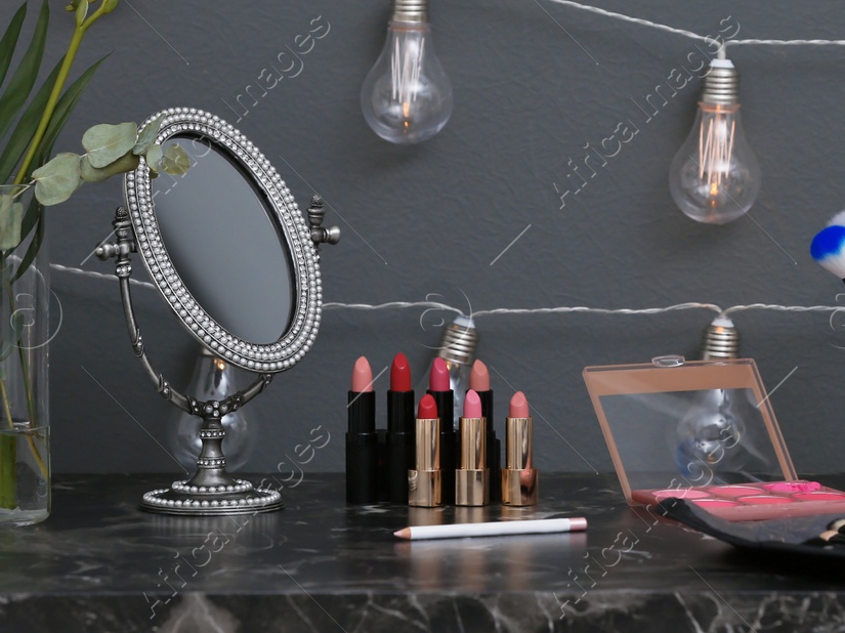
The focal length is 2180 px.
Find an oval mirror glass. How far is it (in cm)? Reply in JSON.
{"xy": [226, 244], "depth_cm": 134.1}
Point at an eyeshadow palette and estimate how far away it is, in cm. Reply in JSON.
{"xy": [765, 498], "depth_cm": 132.7}
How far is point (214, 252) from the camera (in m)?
1.333
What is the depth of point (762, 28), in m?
1.506
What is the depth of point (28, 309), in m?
1.295
